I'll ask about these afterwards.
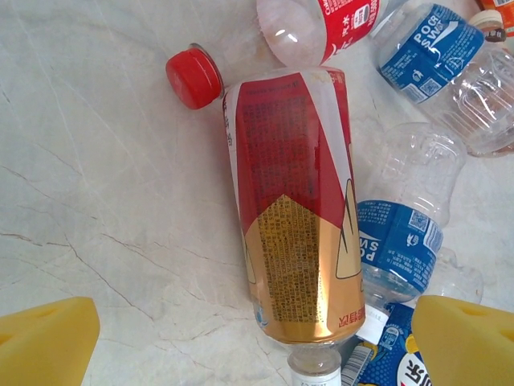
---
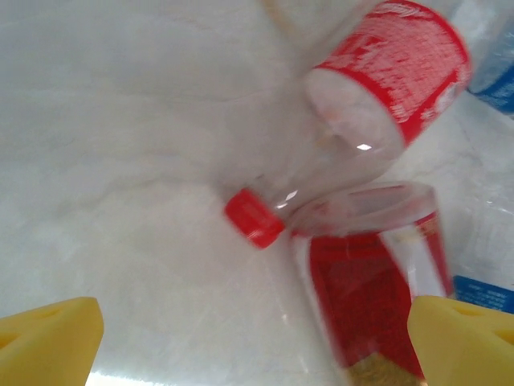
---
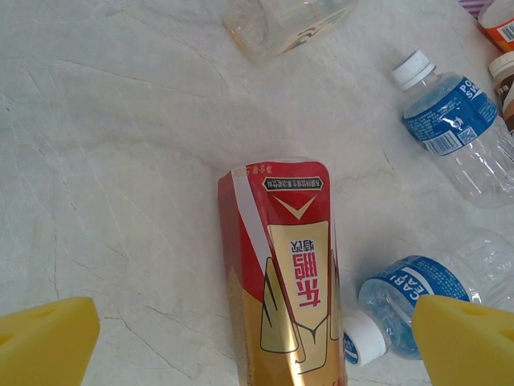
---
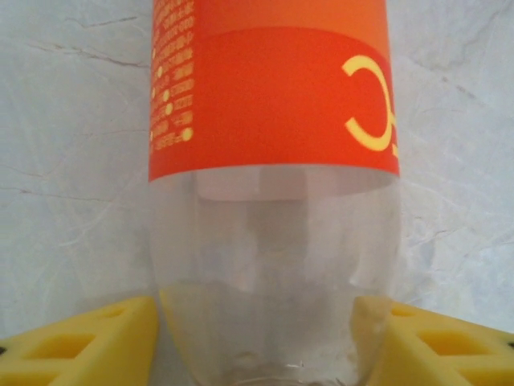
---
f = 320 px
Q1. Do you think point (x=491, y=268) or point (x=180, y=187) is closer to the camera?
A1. point (x=180, y=187)

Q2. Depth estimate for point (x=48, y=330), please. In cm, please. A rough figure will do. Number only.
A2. 7

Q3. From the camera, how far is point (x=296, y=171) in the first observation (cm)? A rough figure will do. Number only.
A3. 15

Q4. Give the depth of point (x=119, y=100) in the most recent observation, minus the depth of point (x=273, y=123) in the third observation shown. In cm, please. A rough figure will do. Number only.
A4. -16

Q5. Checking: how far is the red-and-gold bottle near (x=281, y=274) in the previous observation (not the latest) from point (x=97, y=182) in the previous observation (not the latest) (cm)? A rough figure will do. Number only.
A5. 13

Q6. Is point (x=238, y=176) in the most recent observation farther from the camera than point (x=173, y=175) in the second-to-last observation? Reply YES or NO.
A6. NO

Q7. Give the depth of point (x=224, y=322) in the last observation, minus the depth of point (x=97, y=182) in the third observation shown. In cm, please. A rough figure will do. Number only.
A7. -14

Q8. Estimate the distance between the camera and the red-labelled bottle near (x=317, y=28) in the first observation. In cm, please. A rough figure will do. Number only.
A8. 17

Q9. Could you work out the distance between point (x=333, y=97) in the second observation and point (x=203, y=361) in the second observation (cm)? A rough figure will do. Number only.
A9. 15

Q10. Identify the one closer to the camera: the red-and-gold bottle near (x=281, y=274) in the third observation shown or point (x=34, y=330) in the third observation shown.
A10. point (x=34, y=330) in the third observation shown

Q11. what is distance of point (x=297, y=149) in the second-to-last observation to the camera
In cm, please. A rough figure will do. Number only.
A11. 26

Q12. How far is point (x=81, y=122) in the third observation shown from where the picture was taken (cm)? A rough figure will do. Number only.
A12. 21

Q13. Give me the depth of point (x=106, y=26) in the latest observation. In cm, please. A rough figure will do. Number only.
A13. 11

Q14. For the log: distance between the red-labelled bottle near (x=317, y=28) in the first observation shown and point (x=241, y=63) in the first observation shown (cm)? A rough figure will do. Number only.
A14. 6

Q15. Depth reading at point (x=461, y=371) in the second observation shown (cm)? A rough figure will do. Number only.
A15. 7

